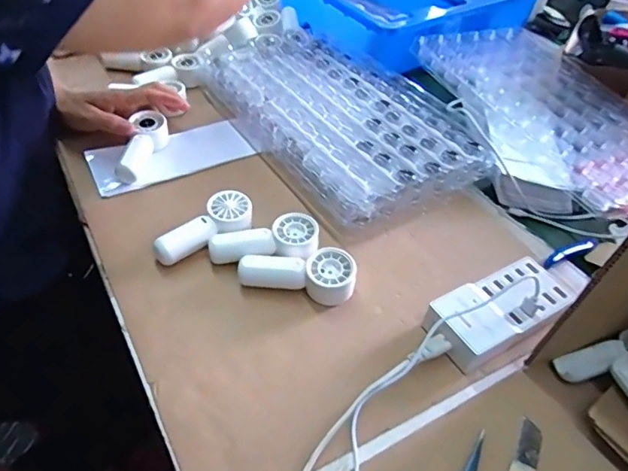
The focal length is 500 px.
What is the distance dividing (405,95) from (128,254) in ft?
1.374

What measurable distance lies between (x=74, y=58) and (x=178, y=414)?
64.4 cm

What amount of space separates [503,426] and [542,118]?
17.01 inches

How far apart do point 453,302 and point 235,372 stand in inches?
7.92

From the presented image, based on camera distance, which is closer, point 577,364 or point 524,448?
point 524,448

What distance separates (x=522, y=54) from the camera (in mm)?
805

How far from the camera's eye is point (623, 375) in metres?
0.428

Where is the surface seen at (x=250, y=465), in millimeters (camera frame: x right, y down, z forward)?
(-48, 173, 375)

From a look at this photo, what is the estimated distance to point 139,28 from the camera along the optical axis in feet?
1.706

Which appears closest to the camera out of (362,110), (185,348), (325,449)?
(325,449)

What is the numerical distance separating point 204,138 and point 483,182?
0.352 m

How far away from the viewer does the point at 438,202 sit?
58.7cm

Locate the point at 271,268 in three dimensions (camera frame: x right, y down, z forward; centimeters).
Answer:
(-4.0, 3.2, 47.3)

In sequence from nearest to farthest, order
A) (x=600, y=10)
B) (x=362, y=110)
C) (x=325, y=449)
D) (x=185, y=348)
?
(x=325, y=449)
(x=185, y=348)
(x=362, y=110)
(x=600, y=10)

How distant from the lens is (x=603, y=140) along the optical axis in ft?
2.191

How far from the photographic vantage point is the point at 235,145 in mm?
642

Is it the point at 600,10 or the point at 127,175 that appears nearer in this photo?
the point at 127,175

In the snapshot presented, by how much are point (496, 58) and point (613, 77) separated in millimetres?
162

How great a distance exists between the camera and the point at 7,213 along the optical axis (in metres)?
0.565

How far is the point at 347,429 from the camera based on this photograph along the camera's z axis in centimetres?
39.9

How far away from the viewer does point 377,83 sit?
0.709 meters

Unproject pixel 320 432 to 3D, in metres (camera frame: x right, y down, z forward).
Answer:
(0.005, 0.154, 0.395)

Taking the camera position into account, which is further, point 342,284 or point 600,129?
point 600,129
